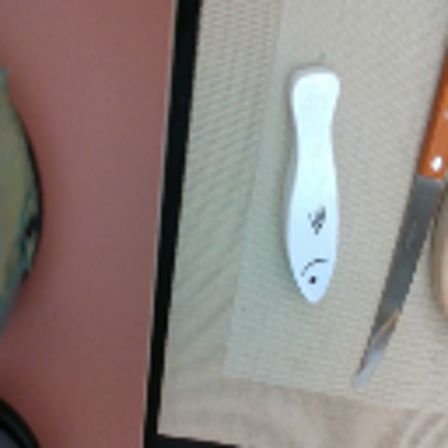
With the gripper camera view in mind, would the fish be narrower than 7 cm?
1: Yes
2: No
1: Yes

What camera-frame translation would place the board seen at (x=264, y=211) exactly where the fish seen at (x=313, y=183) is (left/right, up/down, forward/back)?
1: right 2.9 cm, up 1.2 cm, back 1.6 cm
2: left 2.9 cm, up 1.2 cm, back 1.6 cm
1: right 2.9 cm, up 1.2 cm, back 1.6 cm

